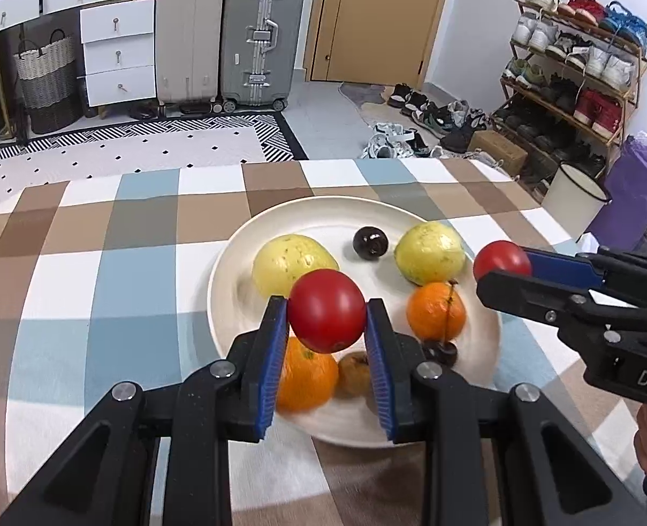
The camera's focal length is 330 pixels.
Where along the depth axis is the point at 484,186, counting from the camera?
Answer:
Somewhere near 0.388 m.
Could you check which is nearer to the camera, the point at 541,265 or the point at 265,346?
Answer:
Closer: the point at 265,346
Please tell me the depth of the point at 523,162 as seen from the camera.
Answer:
Approximately 1.256 m.
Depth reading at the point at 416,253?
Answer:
It's about 0.222 m away.
